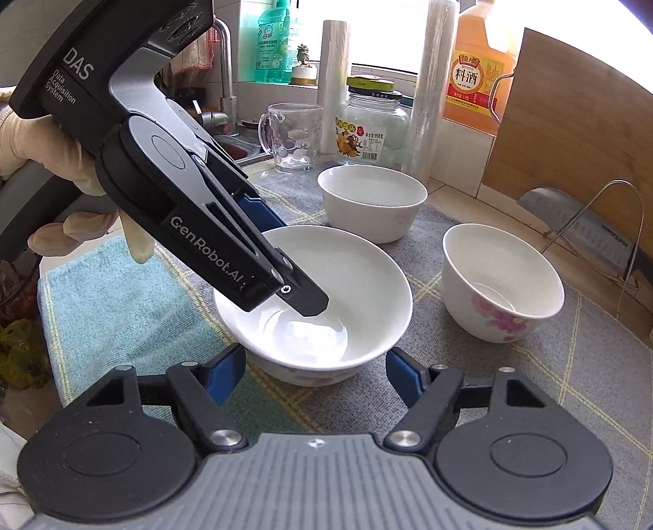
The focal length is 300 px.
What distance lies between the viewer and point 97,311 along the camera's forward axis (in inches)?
8.27

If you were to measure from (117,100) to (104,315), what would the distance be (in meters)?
0.193

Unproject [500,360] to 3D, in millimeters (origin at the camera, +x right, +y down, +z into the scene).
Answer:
(145, 64, 202)

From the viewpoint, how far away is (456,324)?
230 millimetres

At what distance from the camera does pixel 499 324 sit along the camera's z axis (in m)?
0.180

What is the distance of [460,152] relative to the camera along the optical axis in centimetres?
42.4

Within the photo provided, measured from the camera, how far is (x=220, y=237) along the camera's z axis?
3.81 inches

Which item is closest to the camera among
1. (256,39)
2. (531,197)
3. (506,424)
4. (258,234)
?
(506,424)

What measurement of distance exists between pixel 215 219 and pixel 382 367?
0.147m

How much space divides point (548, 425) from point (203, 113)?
71.7 centimetres

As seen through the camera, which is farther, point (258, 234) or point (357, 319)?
point (357, 319)

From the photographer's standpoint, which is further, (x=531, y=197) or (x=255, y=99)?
(x=255, y=99)

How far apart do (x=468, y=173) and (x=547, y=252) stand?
7.17 inches

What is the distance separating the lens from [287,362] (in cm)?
12.3

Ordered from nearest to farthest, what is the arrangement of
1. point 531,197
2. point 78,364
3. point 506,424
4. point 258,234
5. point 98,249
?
1. point 506,424
2. point 258,234
3. point 78,364
4. point 98,249
5. point 531,197

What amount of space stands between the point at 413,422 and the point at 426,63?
1.478 feet

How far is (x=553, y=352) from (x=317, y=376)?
0.229 metres

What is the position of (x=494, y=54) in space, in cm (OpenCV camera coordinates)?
(26.8, -34.1, 30.4)

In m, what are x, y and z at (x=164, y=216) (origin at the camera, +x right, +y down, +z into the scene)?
(-0.049, -0.020, 0.086)

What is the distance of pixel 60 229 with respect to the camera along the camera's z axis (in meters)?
0.115

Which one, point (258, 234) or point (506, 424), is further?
point (258, 234)

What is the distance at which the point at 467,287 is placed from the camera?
0.184 meters

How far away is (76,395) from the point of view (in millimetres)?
151
